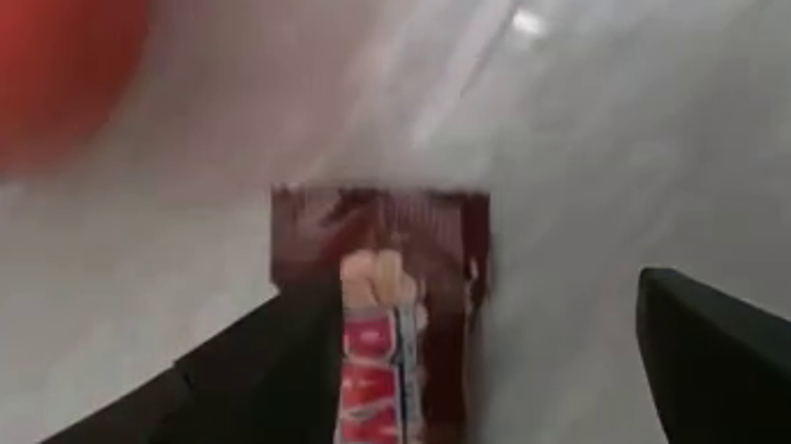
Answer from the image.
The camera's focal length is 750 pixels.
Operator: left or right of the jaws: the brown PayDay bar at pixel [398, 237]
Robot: Left
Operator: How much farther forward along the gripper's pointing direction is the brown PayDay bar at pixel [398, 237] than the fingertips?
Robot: 0.042 m
